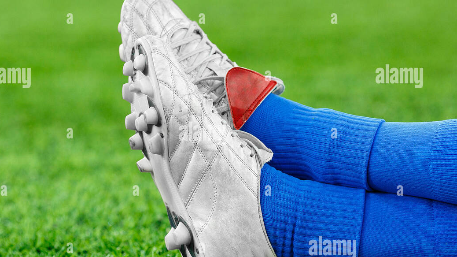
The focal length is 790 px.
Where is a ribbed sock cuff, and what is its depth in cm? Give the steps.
Position in the image: (315, 141)
Edge pixels: (249, 118), (368, 161)
Size in the image = √((368 - 249)² + (161 - 118)²) = 127 px
True size ≈ 13.6 cm
Depth = focal length · true size / size in the image = 790 · 13.6 / 127 = 84.6 cm
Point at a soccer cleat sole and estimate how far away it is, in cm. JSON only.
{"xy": [158, 158], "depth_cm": 81.1}
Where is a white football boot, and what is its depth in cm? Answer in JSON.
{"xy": [197, 170], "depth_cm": 80.5}
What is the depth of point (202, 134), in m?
0.812
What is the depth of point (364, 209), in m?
0.788
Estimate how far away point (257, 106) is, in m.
0.887
